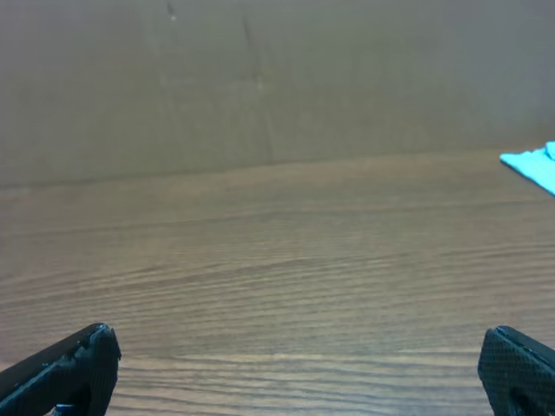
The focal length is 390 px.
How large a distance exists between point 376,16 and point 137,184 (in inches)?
17.53

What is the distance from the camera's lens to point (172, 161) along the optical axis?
661mm

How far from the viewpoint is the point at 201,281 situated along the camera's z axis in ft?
1.32

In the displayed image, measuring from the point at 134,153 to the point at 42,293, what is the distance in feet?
0.97

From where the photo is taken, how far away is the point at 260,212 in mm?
508

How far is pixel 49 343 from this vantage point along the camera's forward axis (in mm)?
361

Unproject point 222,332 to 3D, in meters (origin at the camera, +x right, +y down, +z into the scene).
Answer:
(-0.047, 0.106, 0.337)

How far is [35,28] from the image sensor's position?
0.57m

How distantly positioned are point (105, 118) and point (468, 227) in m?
0.56

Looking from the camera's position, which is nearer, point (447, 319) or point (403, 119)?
point (447, 319)

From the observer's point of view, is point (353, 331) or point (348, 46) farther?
point (348, 46)

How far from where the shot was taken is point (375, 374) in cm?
27.6

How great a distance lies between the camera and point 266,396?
0.909ft

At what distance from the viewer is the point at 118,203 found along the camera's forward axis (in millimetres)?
600

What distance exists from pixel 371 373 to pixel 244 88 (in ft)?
1.44

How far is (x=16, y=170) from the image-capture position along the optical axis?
713mm

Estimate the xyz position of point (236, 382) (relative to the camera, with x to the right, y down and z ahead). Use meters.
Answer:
(-0.030, 0.129, 0.291)

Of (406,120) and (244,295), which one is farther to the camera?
(406,120)

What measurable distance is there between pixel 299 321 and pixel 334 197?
0.22 metres

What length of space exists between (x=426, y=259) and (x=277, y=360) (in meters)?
0.17

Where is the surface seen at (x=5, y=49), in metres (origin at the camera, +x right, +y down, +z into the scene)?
(-0.405, -0.236, 0.597)

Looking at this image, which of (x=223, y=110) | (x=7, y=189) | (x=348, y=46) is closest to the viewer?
(x=348, y=46)

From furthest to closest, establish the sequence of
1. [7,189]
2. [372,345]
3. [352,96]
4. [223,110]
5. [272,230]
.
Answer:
1. [7,189]
2. [223,110]
3. [352,96]
4. [272,230]
5. [372,345]
